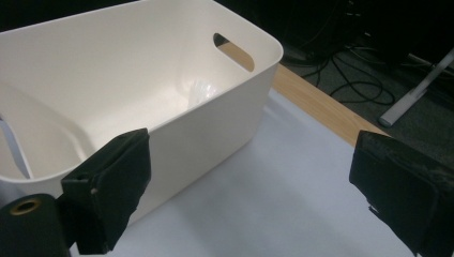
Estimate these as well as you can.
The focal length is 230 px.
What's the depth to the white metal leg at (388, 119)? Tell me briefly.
Roughly 1226 mm from the viewpoint.
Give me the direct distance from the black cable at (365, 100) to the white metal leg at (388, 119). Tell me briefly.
Estimated: 185 mm.
